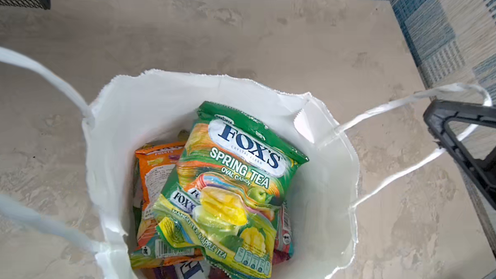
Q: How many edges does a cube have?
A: Twelve edges
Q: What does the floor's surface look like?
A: It is a greyish-beige surface with a mottled, cloudy look.
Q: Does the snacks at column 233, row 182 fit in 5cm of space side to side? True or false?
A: false
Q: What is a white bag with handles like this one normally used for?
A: Carrying shopping or other items
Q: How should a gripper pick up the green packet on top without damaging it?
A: Pinch it gently by its sealed edge and lift it slowly, so the wrapper doesn't tear.
